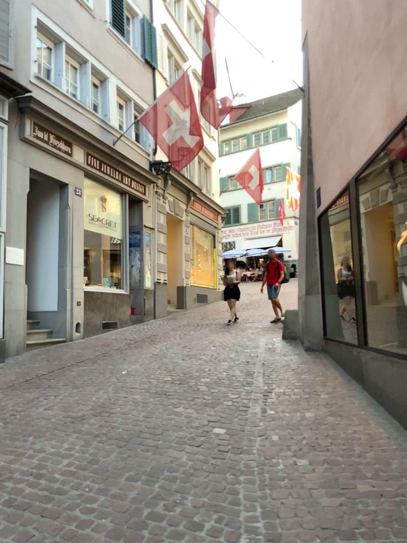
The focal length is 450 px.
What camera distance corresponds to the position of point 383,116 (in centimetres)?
393

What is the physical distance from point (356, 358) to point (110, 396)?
8.58 feet

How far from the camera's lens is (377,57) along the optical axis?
12.8 ft

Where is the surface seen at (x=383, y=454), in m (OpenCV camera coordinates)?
(1.25, 1.30, 3.10)

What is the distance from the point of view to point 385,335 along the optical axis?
4371 millimetres

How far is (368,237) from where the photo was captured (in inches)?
185

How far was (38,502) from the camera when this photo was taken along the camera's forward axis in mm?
2461

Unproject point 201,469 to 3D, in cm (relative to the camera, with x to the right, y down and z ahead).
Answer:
(-1, 133, 293)

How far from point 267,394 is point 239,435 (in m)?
1.09

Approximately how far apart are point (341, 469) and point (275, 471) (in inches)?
16.8

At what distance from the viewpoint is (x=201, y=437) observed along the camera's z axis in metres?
3.46

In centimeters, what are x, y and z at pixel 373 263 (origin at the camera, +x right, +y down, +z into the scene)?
(178, -3, 470)

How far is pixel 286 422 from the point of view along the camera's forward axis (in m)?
3.76

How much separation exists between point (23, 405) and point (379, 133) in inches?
159

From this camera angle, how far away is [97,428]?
3.58 m

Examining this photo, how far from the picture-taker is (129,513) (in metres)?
2.41

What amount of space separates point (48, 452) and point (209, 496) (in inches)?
48.2
